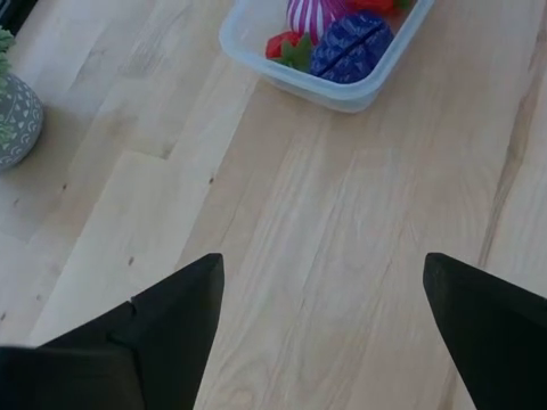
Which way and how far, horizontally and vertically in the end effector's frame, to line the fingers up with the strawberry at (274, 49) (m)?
left by 0.025 metres; up by 0.072 metres

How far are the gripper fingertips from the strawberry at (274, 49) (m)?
0.202 metres

